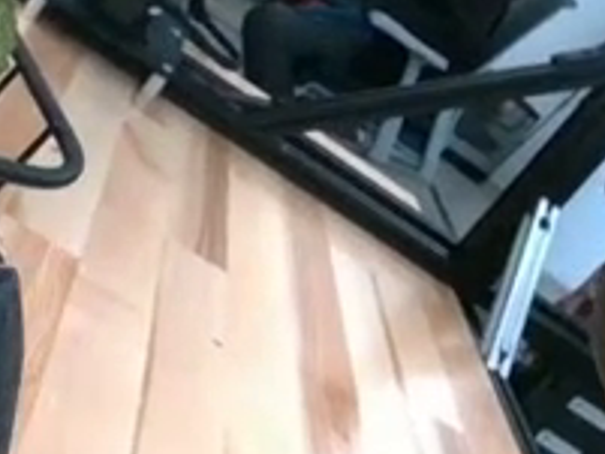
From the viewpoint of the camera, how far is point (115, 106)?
0.652 meters

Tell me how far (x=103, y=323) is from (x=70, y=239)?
0.059 m

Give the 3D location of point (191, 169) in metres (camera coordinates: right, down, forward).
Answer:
(-0.076, -0.039, 0.652)

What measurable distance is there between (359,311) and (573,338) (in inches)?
11.77

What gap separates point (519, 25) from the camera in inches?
120.00

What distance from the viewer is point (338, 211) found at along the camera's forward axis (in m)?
0.798

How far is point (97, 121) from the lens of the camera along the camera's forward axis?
60.9cm

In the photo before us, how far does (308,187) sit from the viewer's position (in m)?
0.790

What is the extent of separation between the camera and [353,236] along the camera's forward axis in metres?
0.777

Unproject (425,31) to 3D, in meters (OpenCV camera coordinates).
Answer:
(0.362, -0.587, 2.916)

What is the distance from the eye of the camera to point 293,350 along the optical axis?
546 mm

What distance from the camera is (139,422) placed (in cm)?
39.9

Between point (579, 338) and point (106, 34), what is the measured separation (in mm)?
487

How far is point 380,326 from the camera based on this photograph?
25.97 inches

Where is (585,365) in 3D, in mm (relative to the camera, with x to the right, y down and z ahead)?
(239, 116, 871)

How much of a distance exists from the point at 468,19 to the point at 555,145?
85.89 inches

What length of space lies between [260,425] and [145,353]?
64 millimetres
